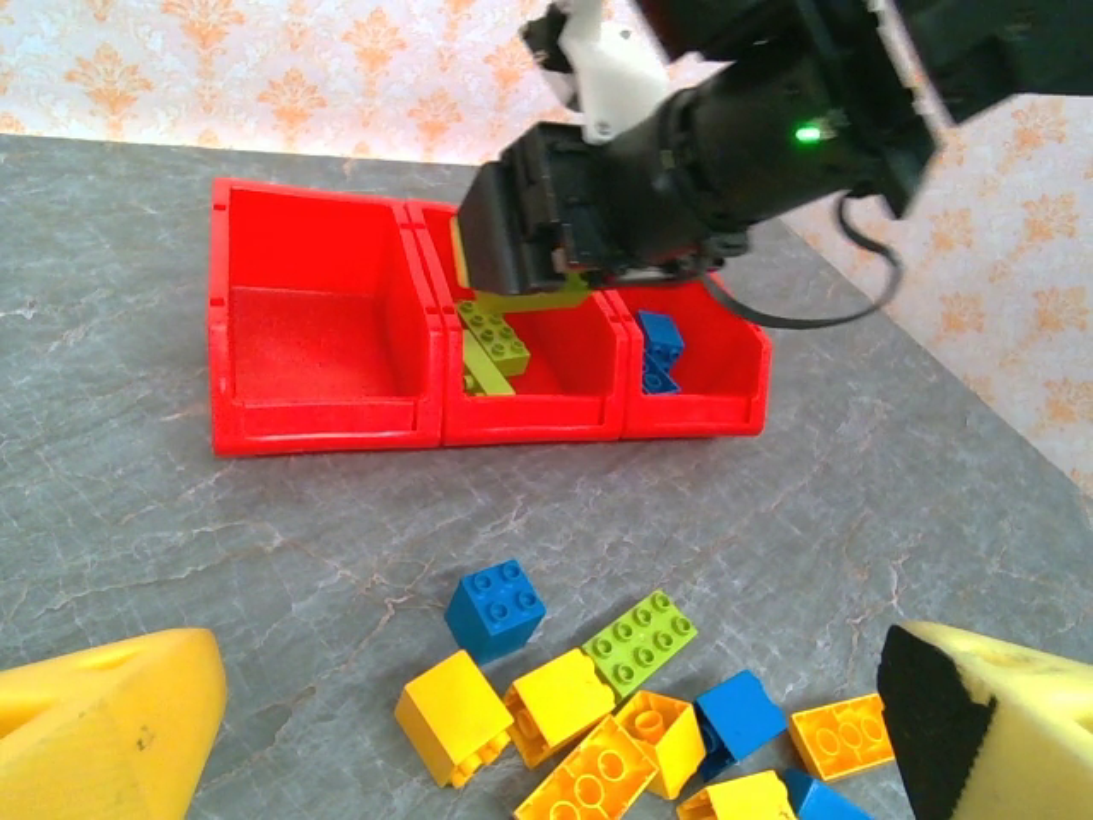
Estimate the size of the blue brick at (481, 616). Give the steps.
True size ≈ 4.6 cm
Opposite edges: (453, 631), (533, 592)
Apparent size = √((533 - 453)² + (631 - 592)²) = 89 px
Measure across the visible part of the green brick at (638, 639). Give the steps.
True size ≈ 3.1 cm
Opposite edges: (620, 617), (659, 666)
Apparent size = √((659 - 620)² + (666 - 617)²) = 63 px
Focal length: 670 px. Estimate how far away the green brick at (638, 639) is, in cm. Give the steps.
Distance from the camera = focal length · true size / apparent size = 670 · 3.1 / 63 = 33.0 cm
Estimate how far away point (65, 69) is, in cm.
51.9
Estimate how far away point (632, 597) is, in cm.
38.8
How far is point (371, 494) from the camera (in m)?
0.382
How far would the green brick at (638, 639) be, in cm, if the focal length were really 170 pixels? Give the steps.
Distance from the camera = focal length · true size / apparent size = 170 · 3.1 / 63 = 8.4 cm
